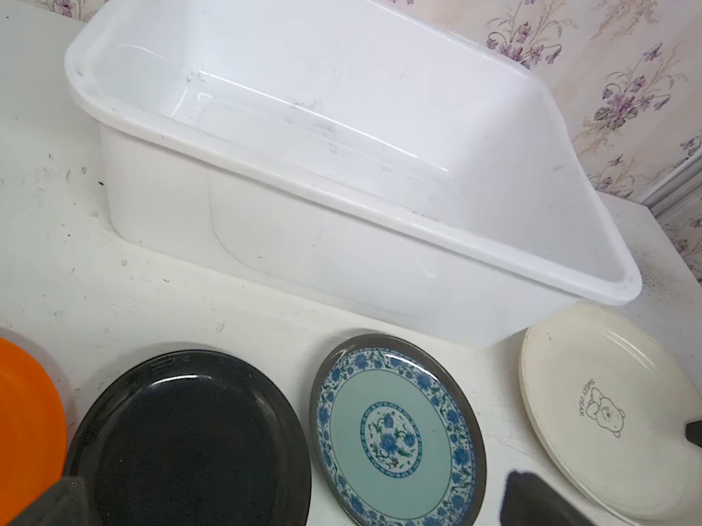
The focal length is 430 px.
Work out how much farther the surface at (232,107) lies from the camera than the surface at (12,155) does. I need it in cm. 15.8 cm.
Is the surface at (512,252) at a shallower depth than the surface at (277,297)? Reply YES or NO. YES.
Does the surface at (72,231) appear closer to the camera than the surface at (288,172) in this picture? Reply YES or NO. NO.
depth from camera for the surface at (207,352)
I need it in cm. 30.1 cm.
